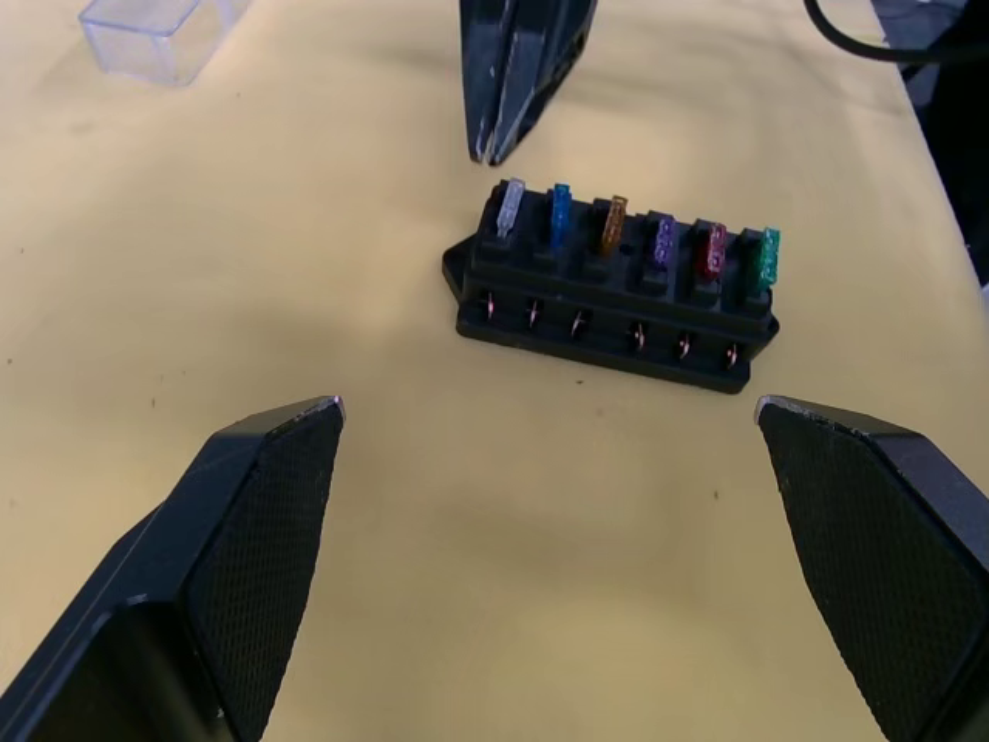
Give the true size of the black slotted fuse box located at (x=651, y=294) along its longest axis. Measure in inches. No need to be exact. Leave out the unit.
4

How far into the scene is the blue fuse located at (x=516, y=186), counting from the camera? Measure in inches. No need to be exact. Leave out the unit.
8

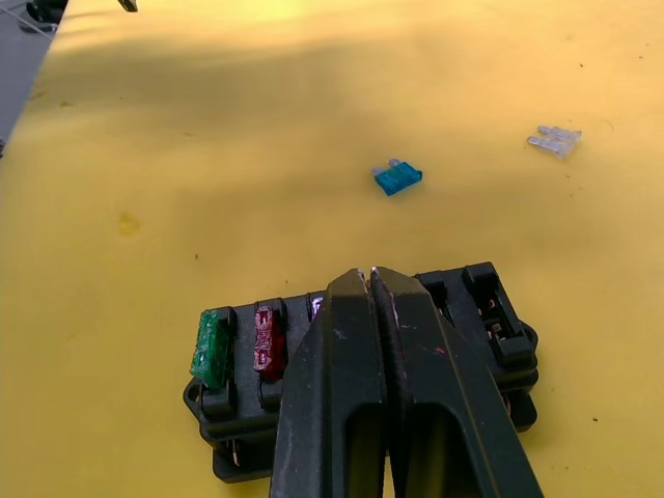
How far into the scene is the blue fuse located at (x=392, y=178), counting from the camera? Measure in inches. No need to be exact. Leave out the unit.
7

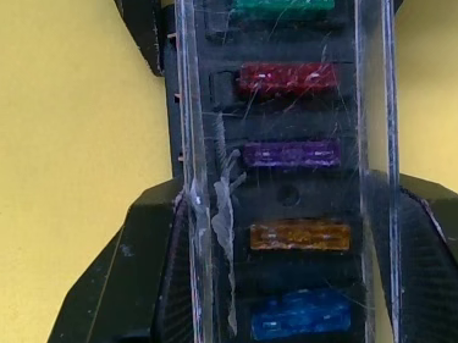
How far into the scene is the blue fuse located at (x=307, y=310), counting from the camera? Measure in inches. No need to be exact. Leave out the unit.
4

